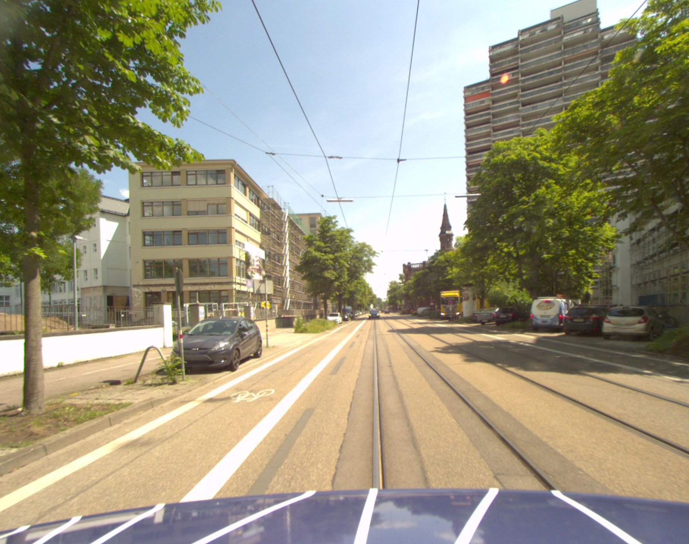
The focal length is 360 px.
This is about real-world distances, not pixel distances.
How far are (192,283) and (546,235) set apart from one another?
1620 inches

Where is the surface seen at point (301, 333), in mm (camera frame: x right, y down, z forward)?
(-3085, 4630, 26293)

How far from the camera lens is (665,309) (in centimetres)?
2179

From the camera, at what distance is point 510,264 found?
95.0ft

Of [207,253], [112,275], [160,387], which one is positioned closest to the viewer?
[160,387]

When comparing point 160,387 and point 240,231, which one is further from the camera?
point 240,231

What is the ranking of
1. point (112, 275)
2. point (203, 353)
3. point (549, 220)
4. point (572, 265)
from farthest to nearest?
1. point (112, 275)
2. point (572, 265)
3. point (549, 220)
4. point (203, 353)

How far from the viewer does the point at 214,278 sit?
4735 centimetres

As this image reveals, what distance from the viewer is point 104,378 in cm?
948

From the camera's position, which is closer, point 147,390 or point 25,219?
point 25,219

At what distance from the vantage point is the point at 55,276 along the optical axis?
19392mm

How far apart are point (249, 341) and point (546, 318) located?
16.6 metres

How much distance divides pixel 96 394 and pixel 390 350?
943cm

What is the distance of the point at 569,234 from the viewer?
76.4 ft

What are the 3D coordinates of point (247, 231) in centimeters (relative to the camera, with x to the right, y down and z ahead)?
(-1357, -560, 5312)

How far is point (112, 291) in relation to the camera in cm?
5712

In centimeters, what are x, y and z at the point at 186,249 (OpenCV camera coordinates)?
(-2007, -258, 4810)

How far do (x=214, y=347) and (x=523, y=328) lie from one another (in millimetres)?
19357

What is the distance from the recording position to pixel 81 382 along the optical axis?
910 cm

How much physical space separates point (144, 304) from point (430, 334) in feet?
134

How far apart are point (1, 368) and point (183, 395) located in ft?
15.9

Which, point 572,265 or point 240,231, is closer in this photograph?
point 572,265

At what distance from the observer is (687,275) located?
21.1 metres
